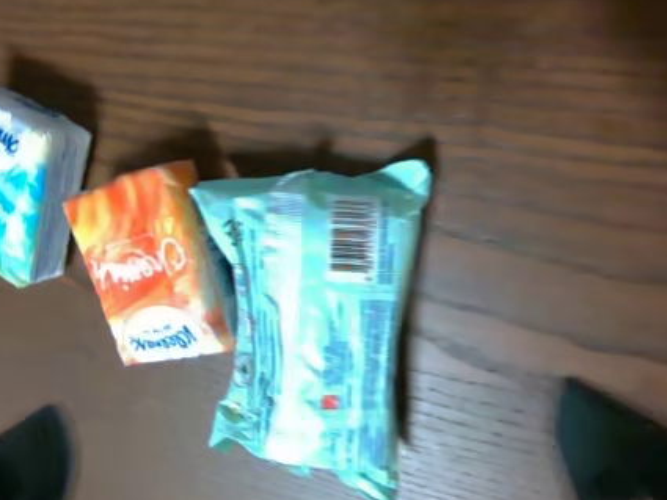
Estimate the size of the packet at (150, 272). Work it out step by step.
Physical size: about 7.3 cm
Edge pixels: (126, 174), (171, 358)
Size in the image = sqrt((171 - 126)^2 + (358 - 174)^2) = 189 px
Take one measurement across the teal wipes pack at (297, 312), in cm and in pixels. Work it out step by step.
Physical size: about 10.7 cm
Edge pixels: (280, 463), (313, 172)
Size in the image = sqrt((313 - 280)^2 + (463 - 172)^2) = 293 px
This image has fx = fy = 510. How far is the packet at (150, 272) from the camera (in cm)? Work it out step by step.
Depth = focal length * physical size / size in the image = 510 * 7.3 / 189 = 19.7 cm
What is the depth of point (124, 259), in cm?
19.5
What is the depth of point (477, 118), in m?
0.165
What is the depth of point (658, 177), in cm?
15.1
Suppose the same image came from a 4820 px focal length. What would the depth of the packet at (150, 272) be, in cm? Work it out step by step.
Depth = focal length * physical size / size in the image = 4820 * 7.3 / 189 = 186.2 cm
